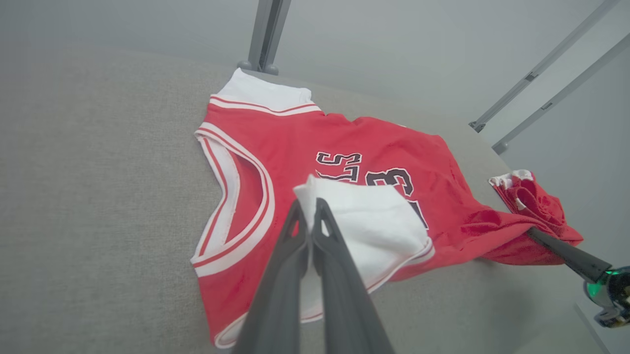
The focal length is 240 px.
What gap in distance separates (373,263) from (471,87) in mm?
1079

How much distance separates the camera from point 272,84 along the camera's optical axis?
0.397 m

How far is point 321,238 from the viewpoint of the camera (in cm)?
8.2

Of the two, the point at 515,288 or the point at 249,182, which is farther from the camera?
the point at 515,288

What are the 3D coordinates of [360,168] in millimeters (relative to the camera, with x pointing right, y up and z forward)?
(60, 27, 322)

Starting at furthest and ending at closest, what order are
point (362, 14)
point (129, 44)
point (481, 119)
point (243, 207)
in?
1. point (481, 119)
2. point (362, 14)
3. point (129, 44)
4. point (243, 207)

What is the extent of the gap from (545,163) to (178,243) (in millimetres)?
1273

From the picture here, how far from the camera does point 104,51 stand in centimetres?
31.1

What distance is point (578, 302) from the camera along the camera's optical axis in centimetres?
38.3

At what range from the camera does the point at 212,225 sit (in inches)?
8.51

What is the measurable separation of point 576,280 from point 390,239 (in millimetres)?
530

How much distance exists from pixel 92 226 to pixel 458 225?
39.8 cm

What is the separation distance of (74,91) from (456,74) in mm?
1045

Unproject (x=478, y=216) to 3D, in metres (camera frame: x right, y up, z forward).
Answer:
(0.224, -0.038, 0.326)

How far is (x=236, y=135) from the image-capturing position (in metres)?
0.278

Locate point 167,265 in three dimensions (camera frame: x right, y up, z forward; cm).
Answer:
(-11.9, -6.2, 19.0)

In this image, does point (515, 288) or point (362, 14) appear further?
point (362, 14)

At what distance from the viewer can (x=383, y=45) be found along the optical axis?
721mm

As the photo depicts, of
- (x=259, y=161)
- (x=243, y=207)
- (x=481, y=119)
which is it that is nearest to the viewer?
(x=243, y=207)

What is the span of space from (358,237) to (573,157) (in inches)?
46.71

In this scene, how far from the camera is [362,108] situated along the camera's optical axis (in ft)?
1.528

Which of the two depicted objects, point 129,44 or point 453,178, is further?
point 129,44

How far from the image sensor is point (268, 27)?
0.619 meters
